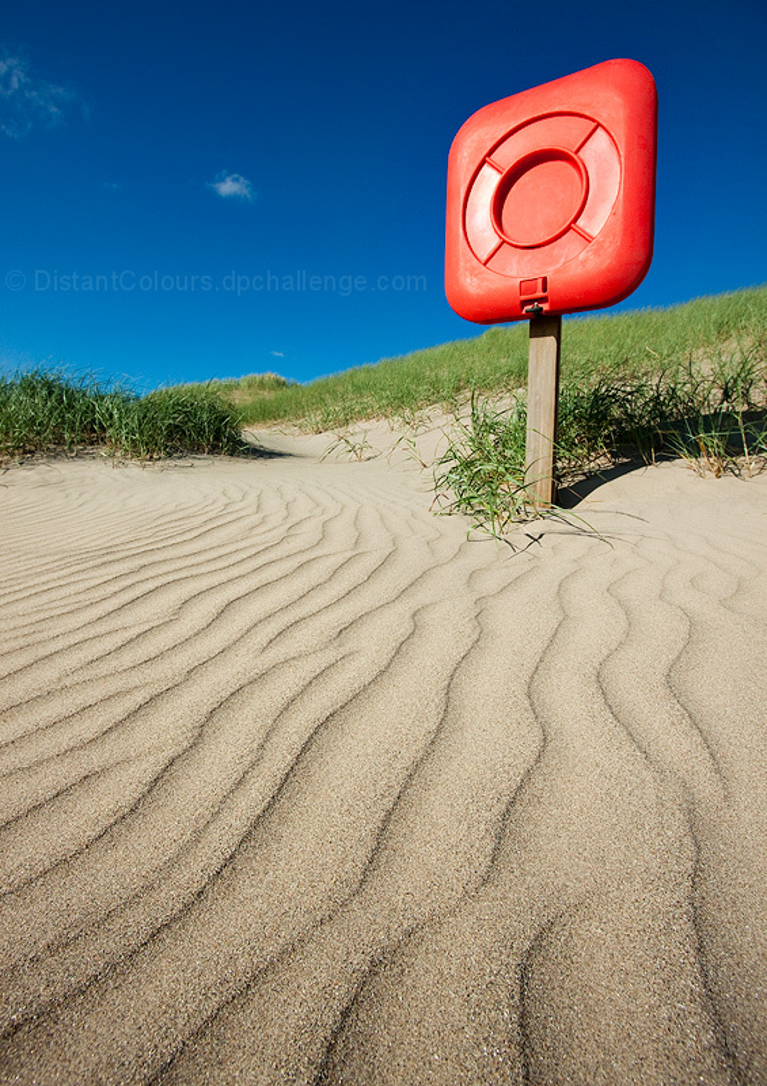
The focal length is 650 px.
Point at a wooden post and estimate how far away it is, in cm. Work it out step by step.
Pixel: (542, 406)
Edges: (539, 505), (545, 316)
Size in pixels = sqrt((545 - 539)**2 + (505 - 316)**2) = 189 px
True size ~ 69.8 cm
Depth = focal length * true size / size in pixels = 650 * 69.8 / 189 = 240.1 cm
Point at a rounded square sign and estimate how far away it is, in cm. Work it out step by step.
Pixel: (554, 196)
Edges: (481, 323), (630, 60)
Size in pixels = sqrt((630 - 481)**2 + (323 - 60)**2) = 302 px
True size ~ 101.1 cm
Depth = focal length * true size / size in pixels = 650 * 101.1 / 302 = 217.6 cm
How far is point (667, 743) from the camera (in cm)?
116.1
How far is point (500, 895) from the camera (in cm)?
95.0
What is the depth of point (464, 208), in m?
2.327
